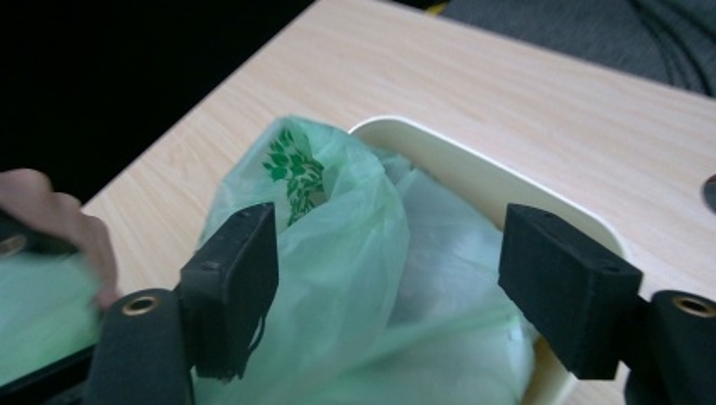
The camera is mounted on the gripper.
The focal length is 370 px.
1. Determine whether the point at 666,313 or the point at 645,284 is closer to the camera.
the point at 666,313
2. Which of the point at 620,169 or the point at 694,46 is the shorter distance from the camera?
the point at 620,169
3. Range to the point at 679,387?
about 5.0 cm
